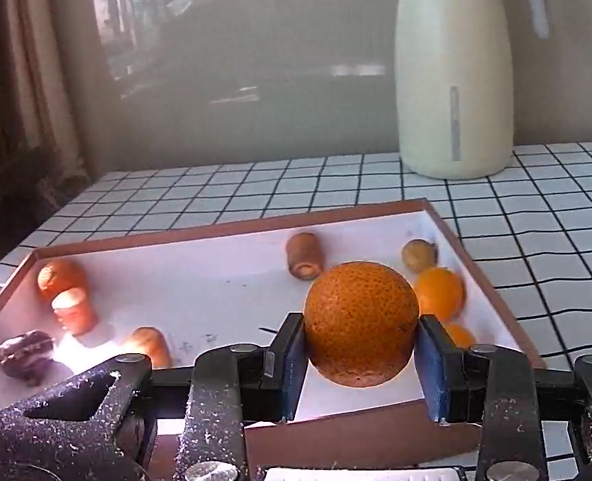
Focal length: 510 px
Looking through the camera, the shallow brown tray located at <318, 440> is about 217 millimetres away.
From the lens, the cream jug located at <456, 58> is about 477 millimetres away.
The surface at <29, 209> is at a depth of 688 millimetres.
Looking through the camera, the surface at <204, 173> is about 665 millimetres away.
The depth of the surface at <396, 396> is 275 millimetres.
